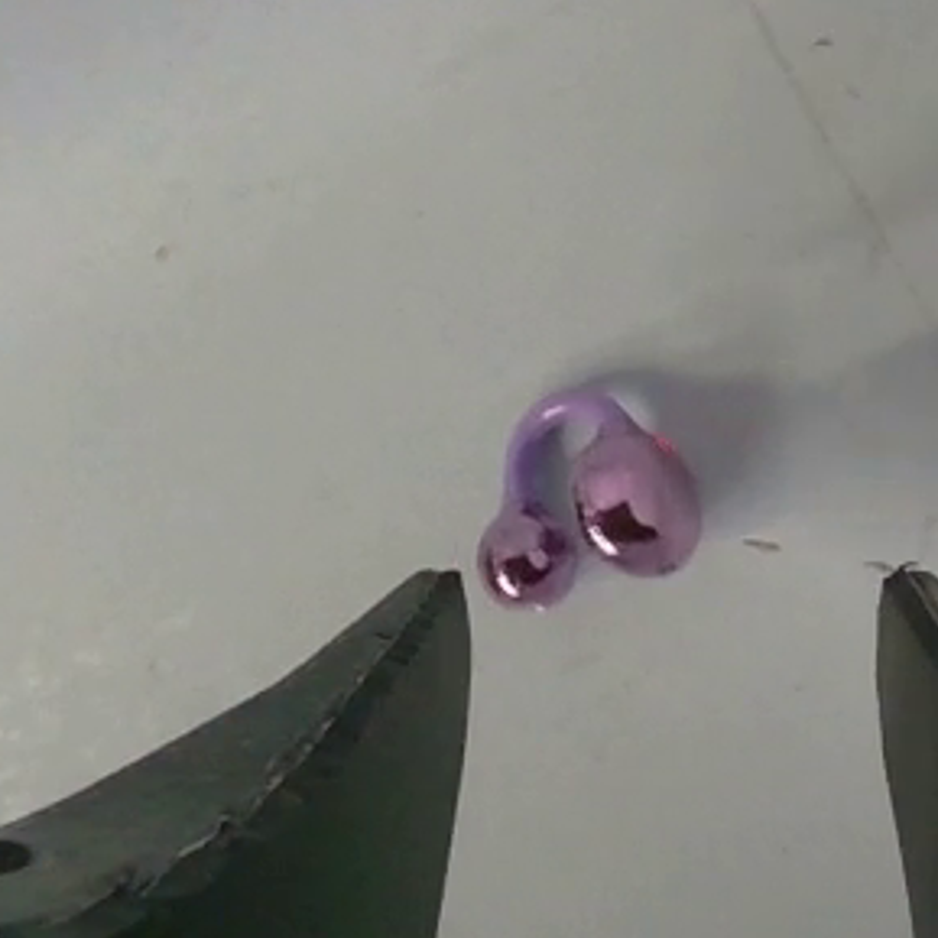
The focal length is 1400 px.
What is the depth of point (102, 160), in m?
0.189
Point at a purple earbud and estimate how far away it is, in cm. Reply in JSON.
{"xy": [631, 481], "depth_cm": 16.6}
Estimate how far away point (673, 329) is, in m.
0.174
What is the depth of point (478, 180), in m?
0.177
